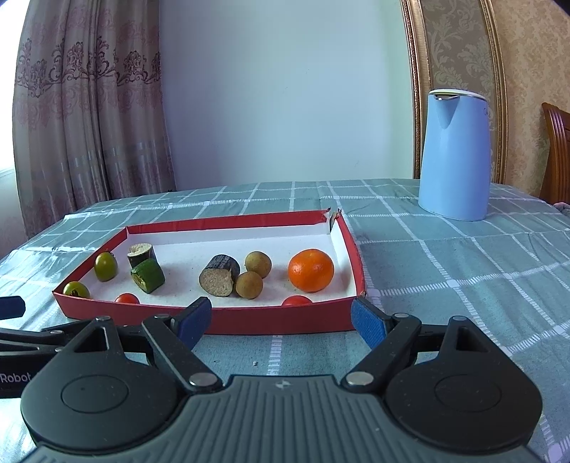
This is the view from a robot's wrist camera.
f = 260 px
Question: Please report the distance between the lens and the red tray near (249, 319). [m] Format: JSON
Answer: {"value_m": 0.193}

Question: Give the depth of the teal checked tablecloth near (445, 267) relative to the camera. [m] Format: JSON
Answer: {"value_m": 0.269}

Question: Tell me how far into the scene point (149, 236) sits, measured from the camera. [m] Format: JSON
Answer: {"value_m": 0.374}

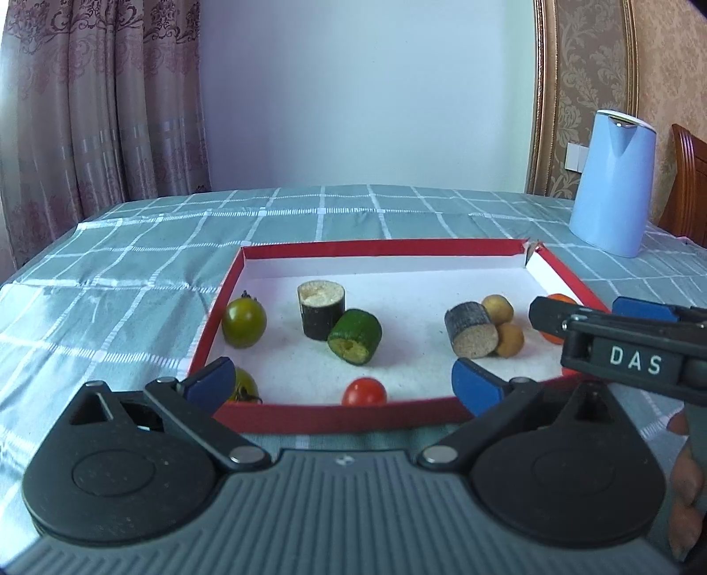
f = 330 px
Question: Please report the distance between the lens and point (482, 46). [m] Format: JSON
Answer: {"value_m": 0.815}

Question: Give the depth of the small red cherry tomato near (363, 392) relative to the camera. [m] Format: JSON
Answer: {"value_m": 0.175}

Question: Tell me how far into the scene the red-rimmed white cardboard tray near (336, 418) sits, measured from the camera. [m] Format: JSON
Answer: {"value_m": 0.163}

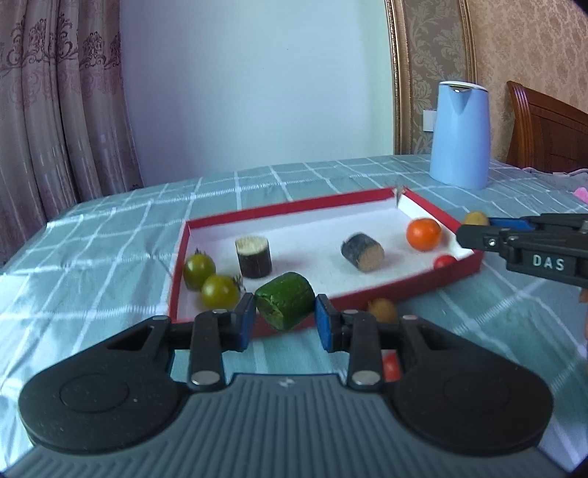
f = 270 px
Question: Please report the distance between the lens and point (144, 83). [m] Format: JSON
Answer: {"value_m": 1.035}

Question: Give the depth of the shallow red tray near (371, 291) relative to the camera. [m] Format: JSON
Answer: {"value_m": 0.209}

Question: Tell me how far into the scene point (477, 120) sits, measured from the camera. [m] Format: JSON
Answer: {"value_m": 0.438}

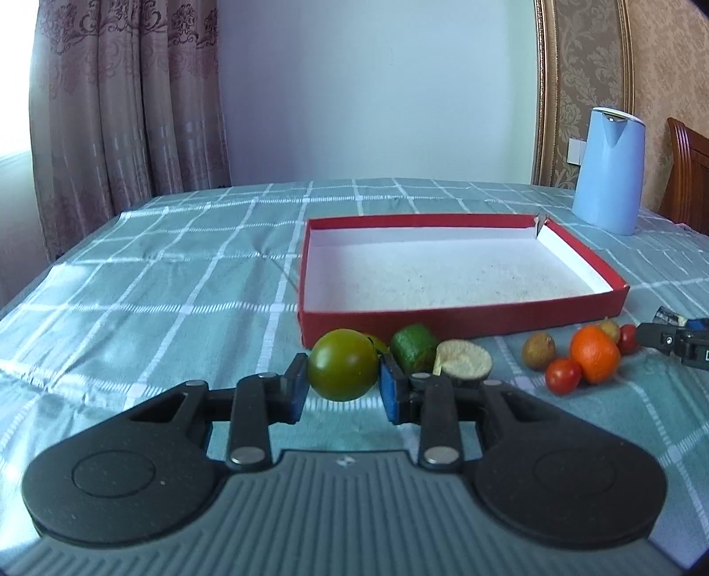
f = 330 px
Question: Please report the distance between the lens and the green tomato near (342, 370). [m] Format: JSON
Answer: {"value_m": 0.136}

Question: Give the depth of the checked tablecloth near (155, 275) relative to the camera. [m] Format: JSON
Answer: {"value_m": 0.341}

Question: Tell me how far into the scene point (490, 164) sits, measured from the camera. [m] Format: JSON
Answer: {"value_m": 1.088}

